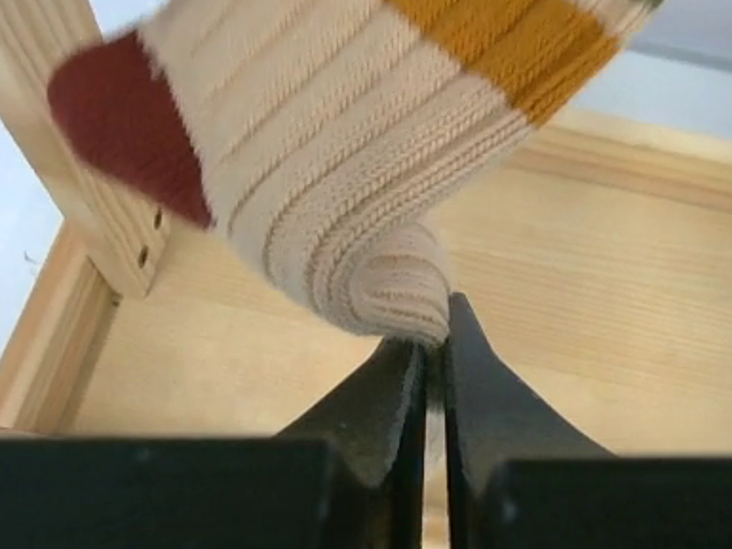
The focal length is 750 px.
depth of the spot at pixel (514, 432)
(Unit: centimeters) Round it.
about 8 centimeters
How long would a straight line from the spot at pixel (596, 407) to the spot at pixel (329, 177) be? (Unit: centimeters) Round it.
about 31 centimeters
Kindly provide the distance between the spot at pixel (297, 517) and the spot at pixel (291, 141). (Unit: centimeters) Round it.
about 9 centimeters
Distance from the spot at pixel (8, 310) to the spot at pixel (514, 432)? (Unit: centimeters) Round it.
about 37 centimeters
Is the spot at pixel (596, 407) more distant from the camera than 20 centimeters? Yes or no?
yes
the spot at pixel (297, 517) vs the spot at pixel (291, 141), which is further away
the spot at pixel (291, 141)
